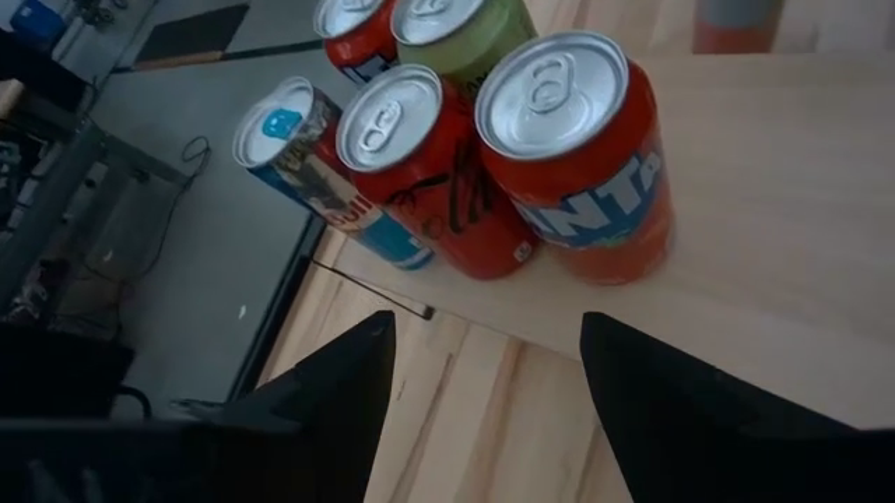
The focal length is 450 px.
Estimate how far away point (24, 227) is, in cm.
185.3
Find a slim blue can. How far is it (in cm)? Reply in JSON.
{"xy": [284, 146], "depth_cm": 20.2}
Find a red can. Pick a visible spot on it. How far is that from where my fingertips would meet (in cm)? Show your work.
Where the fingertips would meet: at (492, 334), depth ~ 11.0 cm
Red can: at (409, 147), depth ~ 17.9 cm
Ahead = object depth - fingertip depth = 17.9 - 11.0 = 6.9 cm
Right of the fingertips ~ -2.6 cm
Down from the fingertips ~ -6.2 cm
Distance = sqrt(ahead**2 + right**2 + down**2) = sqrt(6.9**2 + (-2.6)**2 + (-6.2)**2) = 9.6 cm
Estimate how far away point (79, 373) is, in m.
1.835
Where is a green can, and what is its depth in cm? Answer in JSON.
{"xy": [457, 35], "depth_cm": 19.8}
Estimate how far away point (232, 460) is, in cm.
4.0
